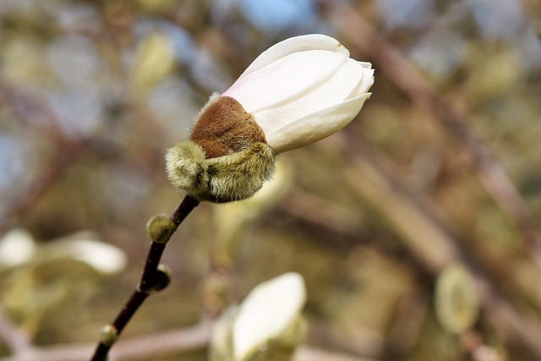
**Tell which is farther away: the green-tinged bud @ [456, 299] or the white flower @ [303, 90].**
the green-tinged bud

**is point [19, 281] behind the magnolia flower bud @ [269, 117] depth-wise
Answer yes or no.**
yes

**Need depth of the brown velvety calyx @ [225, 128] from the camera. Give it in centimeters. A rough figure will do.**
20 cm

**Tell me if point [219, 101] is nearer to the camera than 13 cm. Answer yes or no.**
no

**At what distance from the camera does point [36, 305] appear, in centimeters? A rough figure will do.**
35 cm

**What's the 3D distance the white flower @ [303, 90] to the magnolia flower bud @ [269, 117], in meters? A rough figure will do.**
0.01 m

